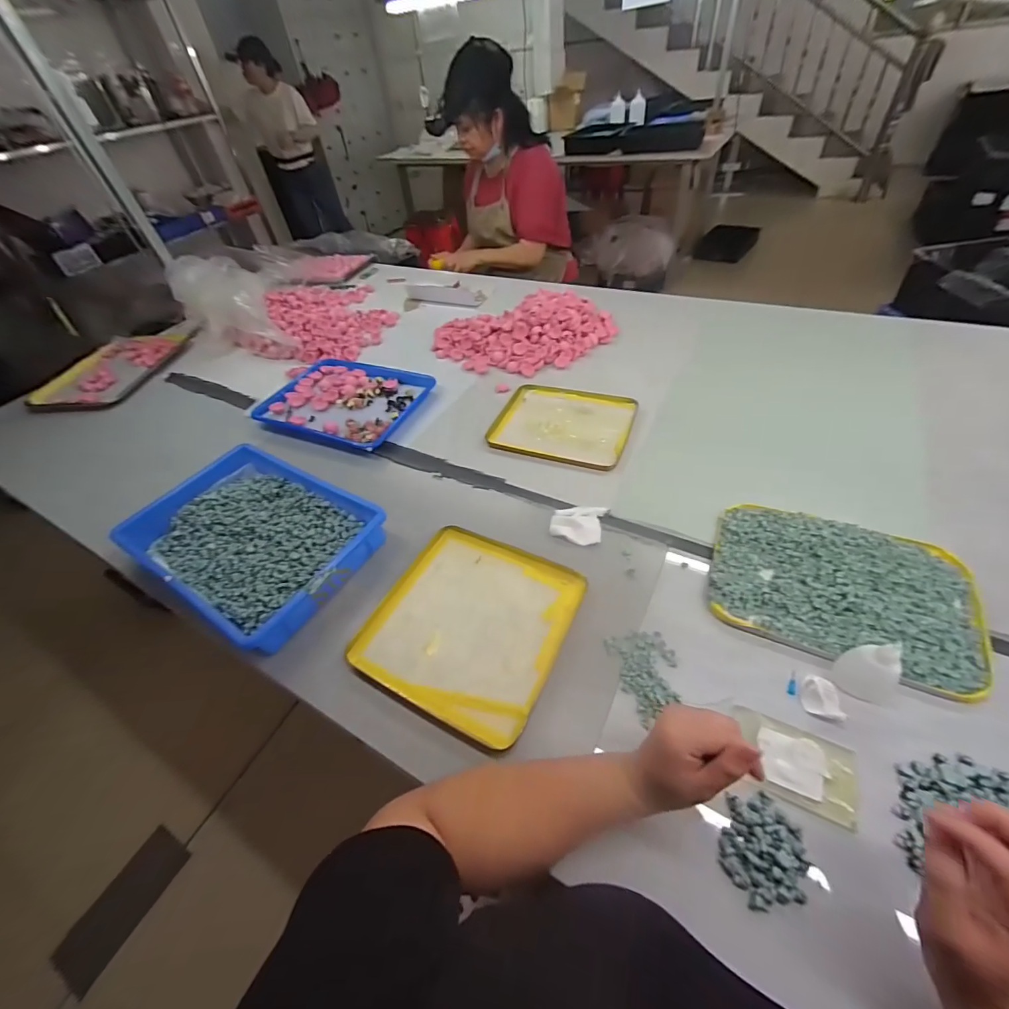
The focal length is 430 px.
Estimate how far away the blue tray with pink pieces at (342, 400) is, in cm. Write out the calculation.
Edge pixels: (251, 416), (435, 381)
Physical size: about 41.3 cm
Size in pixels = sqrt((435 - 251)^2 + (416 - 381)^2) = 187 px
Depth = focal length * physical size / size in pixels = 430 * 41.3 / 187 = 95.0 cm
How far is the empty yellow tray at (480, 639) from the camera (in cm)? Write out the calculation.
Edge pixels: (506, 544), (422, 713)
Physical size: about 24.7 cm
Size in pixels = sqrt((506 - 422)^2 + (713 - 544)^2) = 189 px
Depth = focal length * physical size / size in pixels = 430 * 24.7 / 189 = 56.2 cm
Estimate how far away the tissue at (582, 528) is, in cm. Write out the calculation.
Edge pixels: (549, 526), (601, 526)
Physical size: about 7.9 cm
Size in pixels = 601 - 549 = 52 px
Depth = focal length * physical size / size in pixels = 430 * 7.9 / 52 = 65.3 cm
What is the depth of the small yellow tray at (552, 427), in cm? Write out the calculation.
Edge pixels: (497, 415), (628, 439)
Physical size: about 25.5 cm
Size in pixels = sqrt((628 - 497)^2 + (439 - 415)^2) = 133 px
Depth = focal length * physical size / size in pixels = 430 * 25.5 / 133 = 82.4 cm
